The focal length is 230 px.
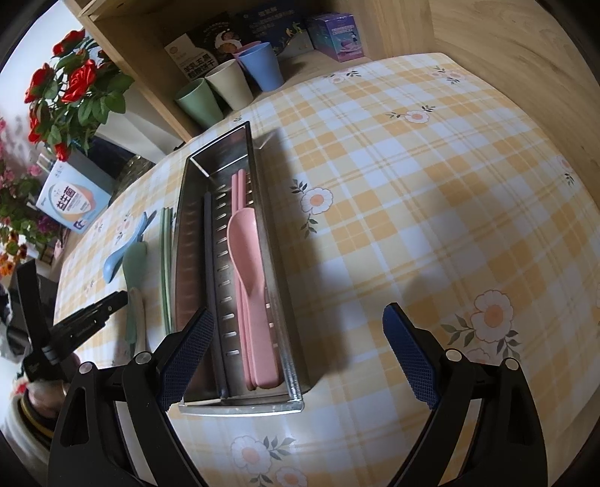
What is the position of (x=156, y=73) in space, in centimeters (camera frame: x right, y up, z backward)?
(-26.9, 33.9, -28.6)

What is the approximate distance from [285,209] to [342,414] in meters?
0.179

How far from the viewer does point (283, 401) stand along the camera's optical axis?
107mm

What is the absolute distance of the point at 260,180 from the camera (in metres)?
0.200

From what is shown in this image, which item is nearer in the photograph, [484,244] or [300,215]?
[484,244]

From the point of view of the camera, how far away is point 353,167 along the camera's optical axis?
211 millimetres

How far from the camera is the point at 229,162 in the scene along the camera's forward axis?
0.281 metres

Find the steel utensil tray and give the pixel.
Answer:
(279, 262)

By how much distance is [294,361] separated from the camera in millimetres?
119

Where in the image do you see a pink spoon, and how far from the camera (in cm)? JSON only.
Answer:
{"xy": [245, 243], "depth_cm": 19.2}

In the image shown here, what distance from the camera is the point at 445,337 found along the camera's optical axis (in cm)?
12.4

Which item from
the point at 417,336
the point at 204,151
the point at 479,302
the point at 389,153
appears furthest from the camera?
the point at 204,151

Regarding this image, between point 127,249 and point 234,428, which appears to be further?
point 127,249

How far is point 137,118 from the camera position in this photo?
1.023 ft

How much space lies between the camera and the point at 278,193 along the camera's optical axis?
228mm

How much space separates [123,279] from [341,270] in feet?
1.023

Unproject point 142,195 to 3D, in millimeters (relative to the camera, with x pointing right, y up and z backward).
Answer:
(-290, 101, -360)

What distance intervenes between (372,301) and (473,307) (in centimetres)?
7.7
